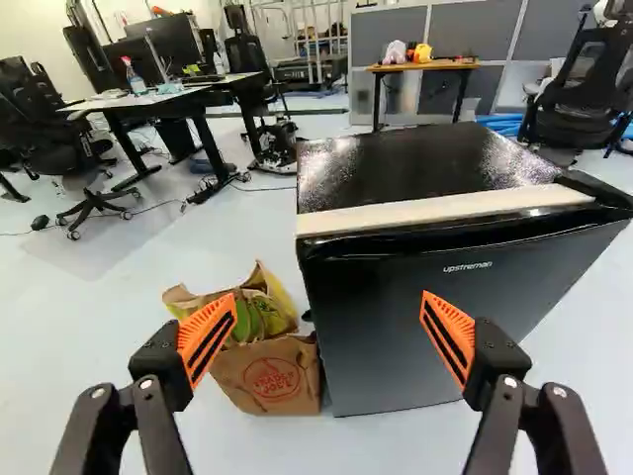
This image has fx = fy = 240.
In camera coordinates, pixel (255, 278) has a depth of 0.90m.
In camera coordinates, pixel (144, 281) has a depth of 1.37m.
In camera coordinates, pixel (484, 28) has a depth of 2.18m.
